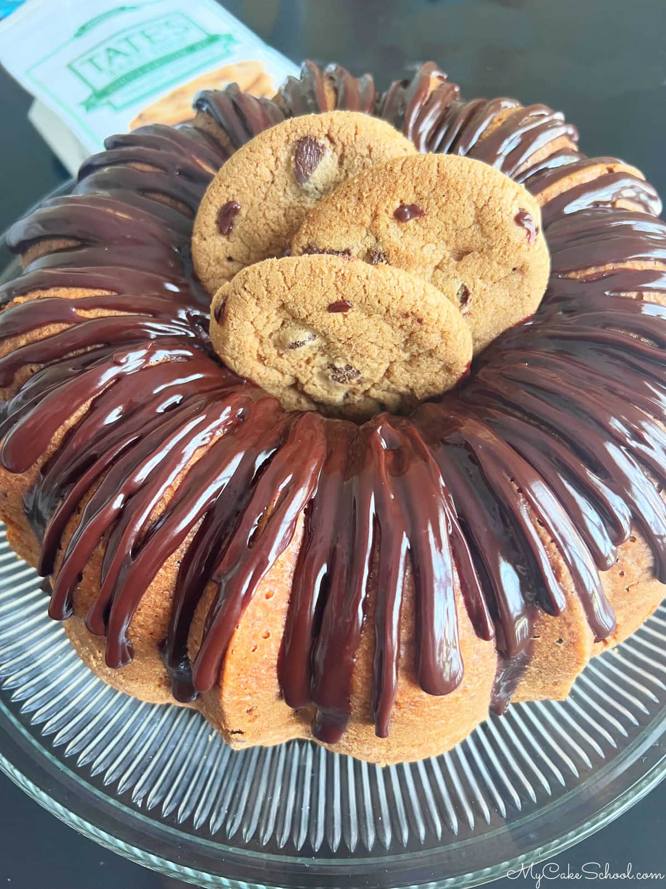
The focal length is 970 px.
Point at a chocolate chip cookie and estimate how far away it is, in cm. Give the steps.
Pixel: (340, 335)
Edge pixels: (211, 316), (470, 353)
Size in pixels = sqrt((470 - 211)^2 + (353 - 316)^2) = 262 px
Physical size: about 7.1 cm
Depth = focal length * physical size / size in pixels = 970 * 7.1 / 262 = 26.3 cm
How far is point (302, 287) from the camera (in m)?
0.255
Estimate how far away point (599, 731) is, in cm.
29.8
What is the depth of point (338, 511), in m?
0.248
